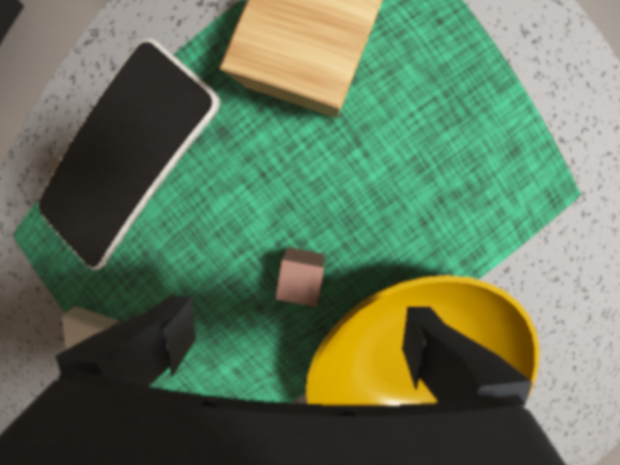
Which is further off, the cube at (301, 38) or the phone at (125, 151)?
The phone

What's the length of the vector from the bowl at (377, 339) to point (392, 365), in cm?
2.3 cm

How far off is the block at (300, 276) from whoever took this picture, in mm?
199 mm

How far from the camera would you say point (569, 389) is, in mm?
241 mm

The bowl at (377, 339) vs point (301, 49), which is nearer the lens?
Point (301, 49)

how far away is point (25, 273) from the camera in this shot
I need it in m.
0.241 m

